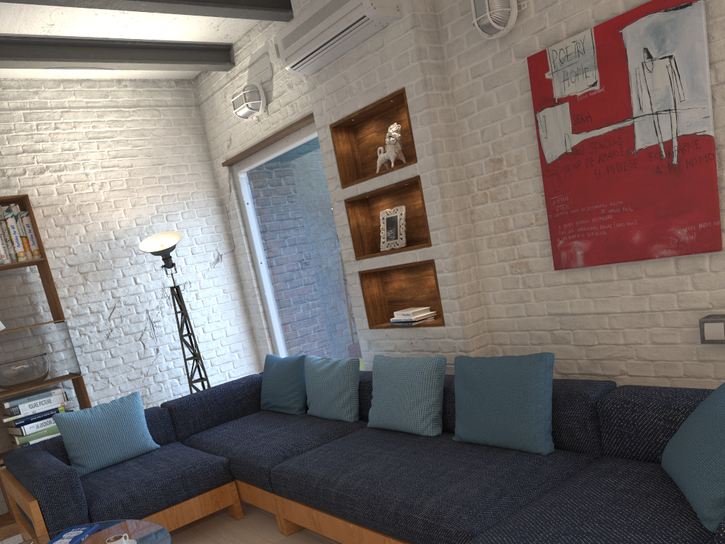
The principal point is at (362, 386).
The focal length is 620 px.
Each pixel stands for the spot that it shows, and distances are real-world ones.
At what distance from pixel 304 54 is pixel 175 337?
8.50 ft

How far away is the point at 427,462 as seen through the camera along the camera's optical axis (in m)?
2.71

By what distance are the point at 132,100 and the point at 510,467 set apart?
427cm

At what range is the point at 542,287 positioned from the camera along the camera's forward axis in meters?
3.06

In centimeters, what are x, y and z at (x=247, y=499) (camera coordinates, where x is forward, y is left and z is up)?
(358, 67, -65)

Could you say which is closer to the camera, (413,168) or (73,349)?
(413,168)

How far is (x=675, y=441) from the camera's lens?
207 centimetres

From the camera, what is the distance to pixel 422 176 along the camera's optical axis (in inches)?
128

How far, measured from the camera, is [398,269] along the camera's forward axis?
3844 millimetres

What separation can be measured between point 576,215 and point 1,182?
392 cm

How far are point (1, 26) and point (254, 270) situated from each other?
7.76 feet

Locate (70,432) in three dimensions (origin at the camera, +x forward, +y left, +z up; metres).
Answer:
(3.68, 1.74, -0.27)

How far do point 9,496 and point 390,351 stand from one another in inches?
98.6

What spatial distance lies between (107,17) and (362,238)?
2027mm

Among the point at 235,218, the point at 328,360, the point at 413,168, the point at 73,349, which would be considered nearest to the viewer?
the point at 413,168

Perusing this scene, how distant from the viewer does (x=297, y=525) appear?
3.32m

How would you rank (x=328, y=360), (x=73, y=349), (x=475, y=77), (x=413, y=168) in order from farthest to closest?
(x=73, y=349), (x=328, y=360), (x=413, y=168), (x=475, y=77)

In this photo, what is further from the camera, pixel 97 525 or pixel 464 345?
pixel 464 345

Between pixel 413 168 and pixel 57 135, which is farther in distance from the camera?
pixel 57 135

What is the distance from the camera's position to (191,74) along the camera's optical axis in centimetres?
505

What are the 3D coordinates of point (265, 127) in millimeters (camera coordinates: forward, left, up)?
(4535, 710, 1904)

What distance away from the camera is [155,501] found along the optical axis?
10.9 feet

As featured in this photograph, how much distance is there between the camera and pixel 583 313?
9.61ft
